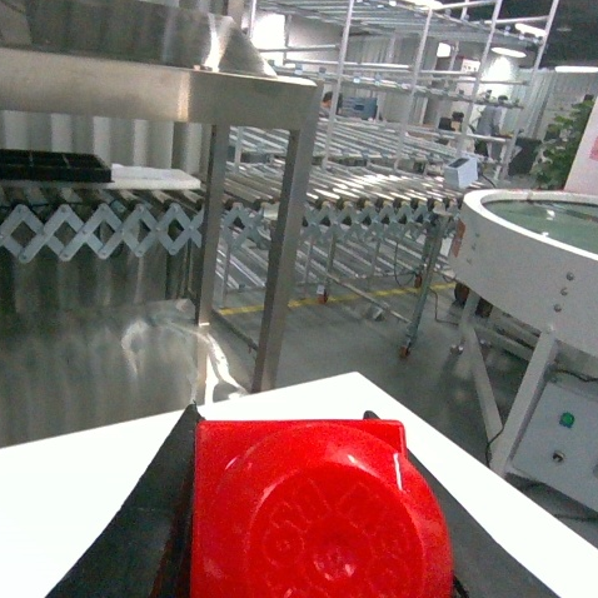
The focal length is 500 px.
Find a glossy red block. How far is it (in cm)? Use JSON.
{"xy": [314, 509], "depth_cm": 6.2}
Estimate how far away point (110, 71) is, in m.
0.740
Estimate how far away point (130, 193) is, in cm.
165.4
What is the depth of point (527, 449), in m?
1.476
